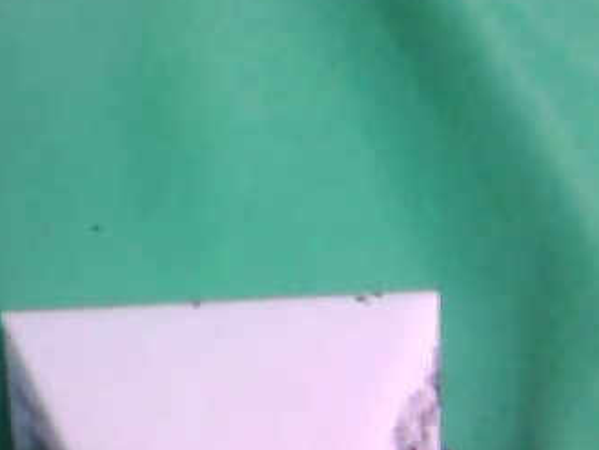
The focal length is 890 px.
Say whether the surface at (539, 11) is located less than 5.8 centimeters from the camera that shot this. No
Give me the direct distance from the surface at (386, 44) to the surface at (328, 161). 1.8 centimeters
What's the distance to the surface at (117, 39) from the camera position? 12.2 centimeters
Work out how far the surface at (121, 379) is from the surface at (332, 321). 2.7 centimeters
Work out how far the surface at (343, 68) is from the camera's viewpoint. 12.6 centimeters
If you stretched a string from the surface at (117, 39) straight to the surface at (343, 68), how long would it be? 3.1 centimeters
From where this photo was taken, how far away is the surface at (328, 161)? 12.7 centimeters
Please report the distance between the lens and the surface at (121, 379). 10.7 centimeters
